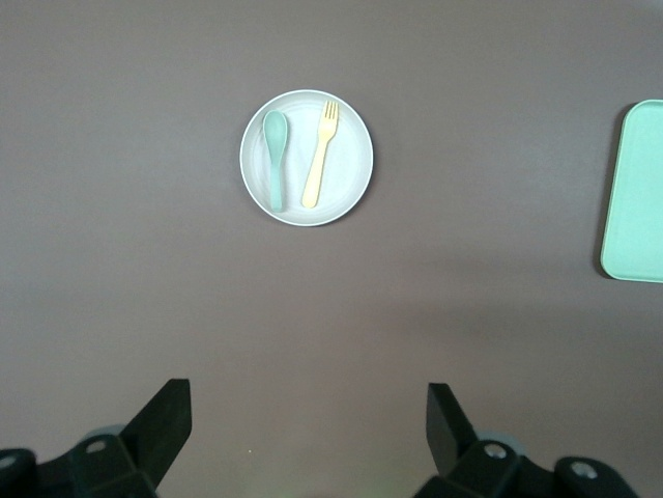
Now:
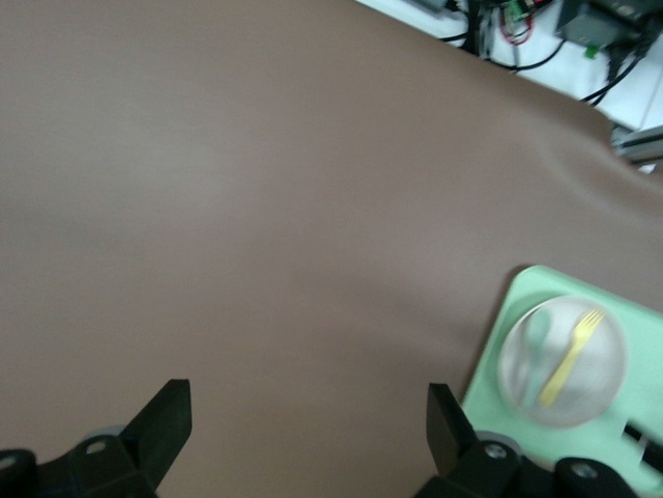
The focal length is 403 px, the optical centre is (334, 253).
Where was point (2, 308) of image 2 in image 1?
[198, 270]
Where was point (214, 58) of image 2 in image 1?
[296, 15]
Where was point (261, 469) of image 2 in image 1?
[431, 351]
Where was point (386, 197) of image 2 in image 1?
[477, 85]
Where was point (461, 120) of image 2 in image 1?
out of view
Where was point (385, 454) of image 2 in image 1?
[538, 315]
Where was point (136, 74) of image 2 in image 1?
[239, 52]
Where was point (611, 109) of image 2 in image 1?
out of view
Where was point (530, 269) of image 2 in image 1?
[639, 106]
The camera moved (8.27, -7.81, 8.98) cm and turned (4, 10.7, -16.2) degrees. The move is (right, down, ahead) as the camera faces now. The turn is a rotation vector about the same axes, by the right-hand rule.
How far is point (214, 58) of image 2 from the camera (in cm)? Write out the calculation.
In image 1: (296, 15)
Lens distortion: small
Without the rotation = (296, 15) rotated by (-4, -10.7, 16.2) degrees = (286, 36)
Shift in x = 286 - 214 = 72 px
Pixels from centre = 286 - 334 = -48 px
Depth = (focal length * move right - pixels from centre * move ahead) / shift = (403 * 8.27 - (-48) * 8.98) / 72 = (3332.81 - (-431.04)) / 72 = 3763.85 / 72 = 52.3 cm
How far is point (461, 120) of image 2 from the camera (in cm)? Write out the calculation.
In image 1: out of view, so can't triangulate
Depth by eye ≈ 56.1 cm
